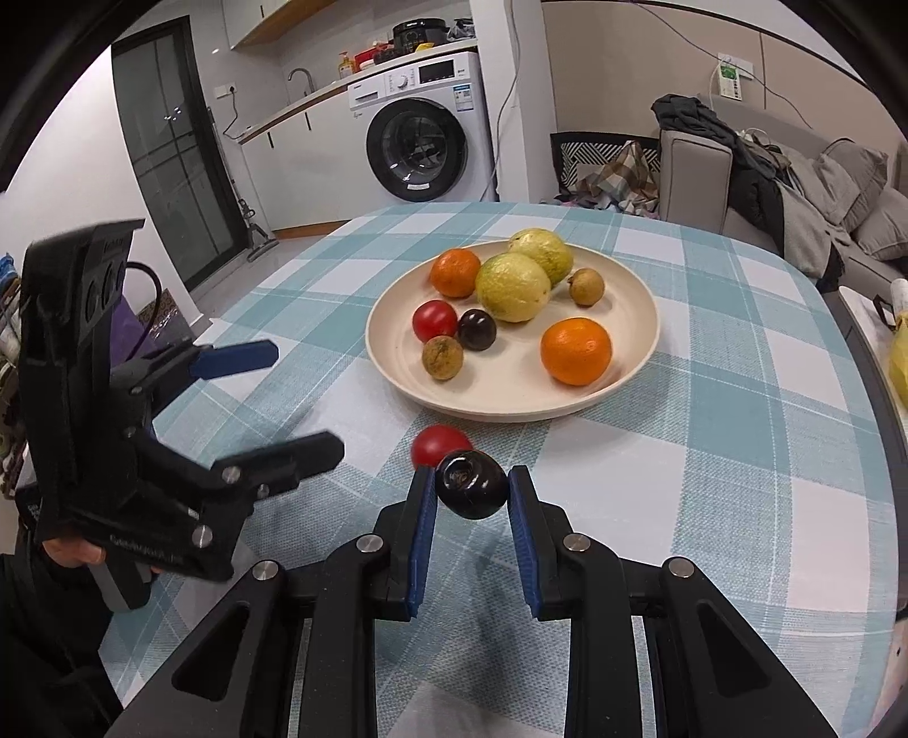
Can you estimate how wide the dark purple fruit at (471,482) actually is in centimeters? 2.7
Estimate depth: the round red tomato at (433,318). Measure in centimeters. 23.1
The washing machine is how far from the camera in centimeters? 110.1
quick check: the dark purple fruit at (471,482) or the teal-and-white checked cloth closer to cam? dark purple fruit
